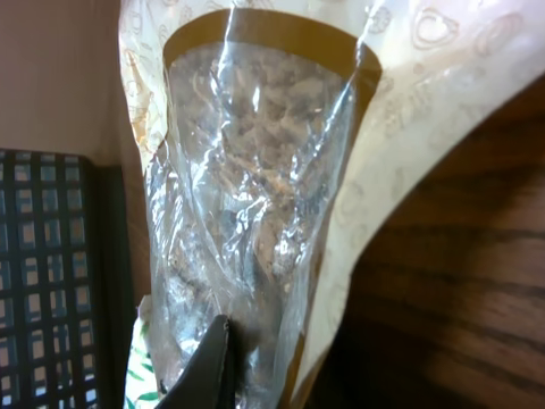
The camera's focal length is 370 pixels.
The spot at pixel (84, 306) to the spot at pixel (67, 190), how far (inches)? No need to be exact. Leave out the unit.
5
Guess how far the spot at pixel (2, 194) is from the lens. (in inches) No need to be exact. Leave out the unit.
14
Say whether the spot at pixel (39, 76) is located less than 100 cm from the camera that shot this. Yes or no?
Yes.
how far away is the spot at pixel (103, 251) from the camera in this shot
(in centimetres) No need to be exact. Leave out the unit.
41
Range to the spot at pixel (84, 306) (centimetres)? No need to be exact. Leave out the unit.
39
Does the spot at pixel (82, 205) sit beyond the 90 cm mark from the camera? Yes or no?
No.
